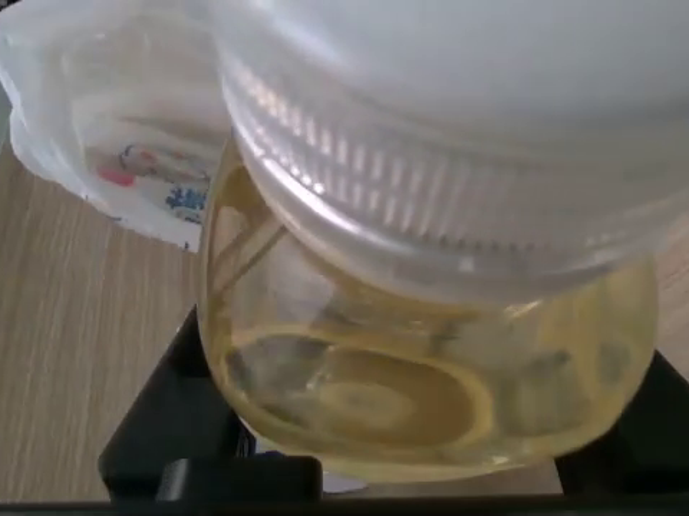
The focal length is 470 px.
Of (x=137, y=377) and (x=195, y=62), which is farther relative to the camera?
(x=195, y=62)

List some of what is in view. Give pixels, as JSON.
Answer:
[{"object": "scanner", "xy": [174, 429]}, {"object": "bottle", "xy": [432, 357]}]

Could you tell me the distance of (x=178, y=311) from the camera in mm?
312

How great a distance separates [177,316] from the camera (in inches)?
12.18

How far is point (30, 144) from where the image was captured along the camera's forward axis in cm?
33.3

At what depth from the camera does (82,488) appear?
0.781ft

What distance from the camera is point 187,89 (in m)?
0.39

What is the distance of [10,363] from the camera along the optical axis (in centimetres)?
26.7

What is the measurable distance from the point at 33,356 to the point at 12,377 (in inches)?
0.60

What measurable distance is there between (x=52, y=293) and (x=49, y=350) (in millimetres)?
42

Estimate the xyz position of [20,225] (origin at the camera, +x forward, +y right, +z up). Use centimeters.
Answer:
(32.7, -22.8, 2.3)

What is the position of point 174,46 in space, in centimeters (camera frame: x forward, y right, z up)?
(35.8, -13.1, 16.4)

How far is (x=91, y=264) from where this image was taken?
31.9 centimetres

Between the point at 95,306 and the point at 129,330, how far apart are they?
2.9 centimetres

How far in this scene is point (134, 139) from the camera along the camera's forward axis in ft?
1.23

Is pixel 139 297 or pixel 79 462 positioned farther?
pixel 139 297

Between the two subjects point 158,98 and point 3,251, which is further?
point 158,98

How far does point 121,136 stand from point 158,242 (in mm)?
99
